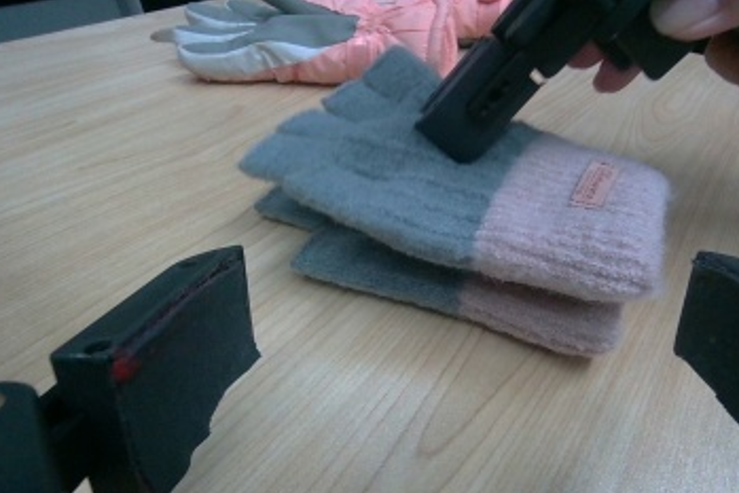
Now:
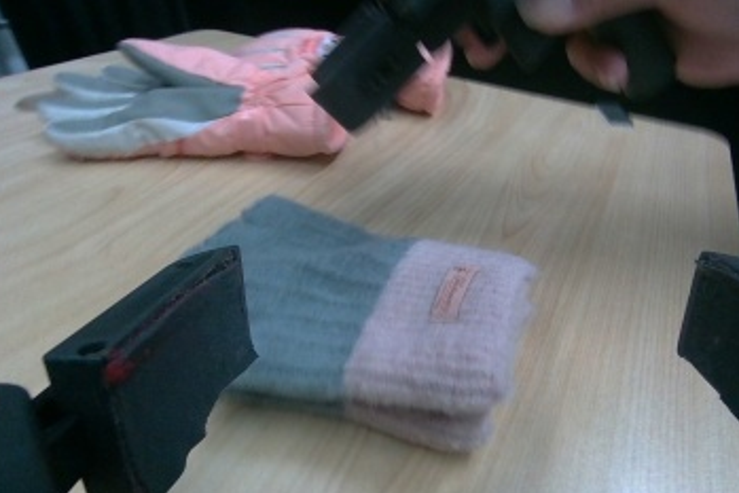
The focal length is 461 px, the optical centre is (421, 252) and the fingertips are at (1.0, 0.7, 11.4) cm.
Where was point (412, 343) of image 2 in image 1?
[552, 222]
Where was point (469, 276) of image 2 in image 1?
[614, 171]
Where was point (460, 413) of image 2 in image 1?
[600, 299]
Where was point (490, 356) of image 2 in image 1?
[644, 246]
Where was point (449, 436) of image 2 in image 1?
[575, 336]
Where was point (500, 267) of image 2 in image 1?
[646, 172]
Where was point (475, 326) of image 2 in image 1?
[625, 217]
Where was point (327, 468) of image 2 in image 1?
[436, 367]
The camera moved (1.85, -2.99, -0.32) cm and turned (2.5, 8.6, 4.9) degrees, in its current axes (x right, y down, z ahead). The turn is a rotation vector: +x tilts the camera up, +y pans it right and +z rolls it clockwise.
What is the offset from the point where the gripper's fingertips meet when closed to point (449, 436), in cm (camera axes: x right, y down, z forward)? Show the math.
Same point in image 1: (575, 336)
Lens distortion: small
Without the rotation = (575, 336) rotated by (-2.5, -8.6, -4.9) degrees = (509, 343)
Parallax in y = 343 - 436 = -93 px
Pixels from centre = 343 - 252 = 91 px
Depth = (focal length * move down - pixels from centre * move ahead) / parallax = (461 * (-2.99) - 91 * (-0.32)) / (-93) = (-1378.39 - (-29.12)) / (-93) = -1349.27 / (-93) = 14.5 cm
Right of the camera = (x - centre x) * depth / focal length = (449 - 421) * 14.5 / 461 = 0.9 cm
Down from the camera = (y - centre y) * depth / focal length = (436 - 252) * 14.5 / 461 = 5.8 cm
Offset = (right, down, depth) - fingertips = (0.9, 5.8, 14.5) - (1.0, 0.7, 11.4) = (-0.1, 5.1, 3.1) cm
Would closing now pinch that exact spot? no
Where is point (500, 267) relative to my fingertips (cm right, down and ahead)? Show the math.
Same point in image 1: (646, 172)
Lens distortion: small
Without the rotation = (646, 172) rotated by (-2.5, -8.6, -4.9) degrees = (558, 182)
Parallax in y = 182 - 267 = -85 px
Pixels from centre = 182 - 252 = -70 px
Depth = (focal length * move down - pixels from centre * move ahead) / parallax = (461 * (-2.99) - (-70) * (-0.32)) / (-85) = (-1378.39 - 22.4) / (-85) = -1400.79 / (-85) = 16.5 cm
Right of the camera = (x - centre x) * depth / focal length = (500 - 421) * 16.5 / 461 = 2.8 cm
Down from the camera = (y - centre y) * depth / focal length = (267 - 252) * 16.5 / 461 = 0.5 cm
Offset = (right, down, depth) - fingertips = (2.8, 0.5, 16.5) - (1.0, 0.7, 11.4) = (1.8, -0.2, 5.1) cm
Would closing now pinch that exact spot? no
